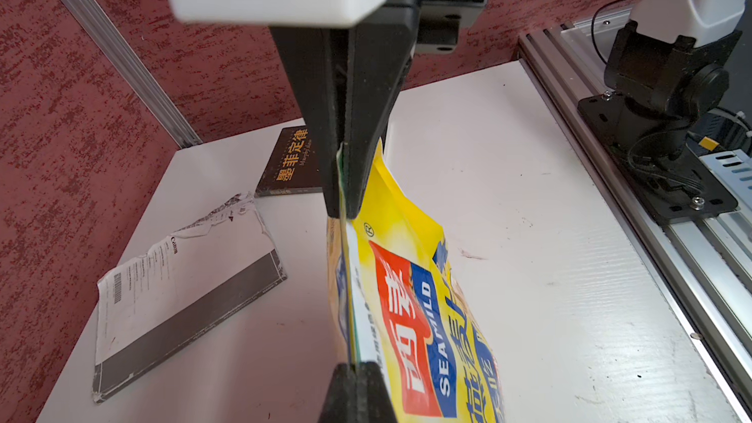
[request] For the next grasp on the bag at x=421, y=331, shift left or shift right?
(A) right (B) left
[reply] (A)
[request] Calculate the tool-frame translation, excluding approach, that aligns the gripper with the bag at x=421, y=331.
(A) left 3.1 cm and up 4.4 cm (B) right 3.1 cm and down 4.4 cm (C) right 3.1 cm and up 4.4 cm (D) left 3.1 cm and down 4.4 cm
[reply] (B)
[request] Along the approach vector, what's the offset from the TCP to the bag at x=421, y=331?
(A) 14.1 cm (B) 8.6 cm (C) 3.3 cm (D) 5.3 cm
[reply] (D)
